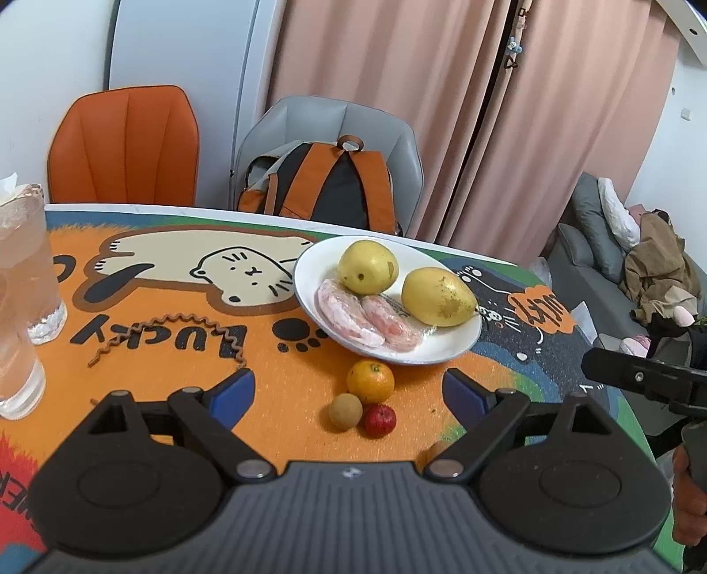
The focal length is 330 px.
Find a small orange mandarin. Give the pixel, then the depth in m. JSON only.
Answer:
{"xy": [370, 381], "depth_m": 0.255}

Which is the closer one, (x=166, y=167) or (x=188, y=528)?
(x=188, y=528)

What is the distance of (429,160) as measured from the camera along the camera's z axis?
1.502 m

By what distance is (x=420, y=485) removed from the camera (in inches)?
2.14

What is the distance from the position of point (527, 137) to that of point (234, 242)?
166.0 cm

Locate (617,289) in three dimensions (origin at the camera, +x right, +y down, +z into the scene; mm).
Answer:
(1645, -25, 1524)

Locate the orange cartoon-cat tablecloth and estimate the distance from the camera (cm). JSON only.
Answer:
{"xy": [274, 353], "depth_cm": 29.3}

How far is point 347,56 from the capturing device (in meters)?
1.168

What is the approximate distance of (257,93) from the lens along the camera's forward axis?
2.805 ft

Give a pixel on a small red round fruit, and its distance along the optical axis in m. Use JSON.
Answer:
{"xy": [379, 421], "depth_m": 0.241}

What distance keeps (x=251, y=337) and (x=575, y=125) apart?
202.8 centimetres

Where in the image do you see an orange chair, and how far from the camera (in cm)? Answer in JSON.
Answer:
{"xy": [126, 146], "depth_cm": 73.9}

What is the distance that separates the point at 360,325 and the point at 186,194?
0.813 m

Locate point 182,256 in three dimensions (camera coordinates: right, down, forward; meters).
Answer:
(-0.209, -0.046, 0.370)

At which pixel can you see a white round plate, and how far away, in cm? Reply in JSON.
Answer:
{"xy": [451, 349], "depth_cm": 30.8}

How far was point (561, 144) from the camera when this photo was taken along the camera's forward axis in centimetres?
145.6

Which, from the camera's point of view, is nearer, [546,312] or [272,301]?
[272,301]

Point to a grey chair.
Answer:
[354, 128]

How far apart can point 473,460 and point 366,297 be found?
286 mm

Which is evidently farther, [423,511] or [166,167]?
[166,167]

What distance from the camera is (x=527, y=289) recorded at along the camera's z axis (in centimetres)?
51.4

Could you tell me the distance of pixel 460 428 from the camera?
10.66 inches

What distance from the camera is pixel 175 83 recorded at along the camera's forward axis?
0.761 meters
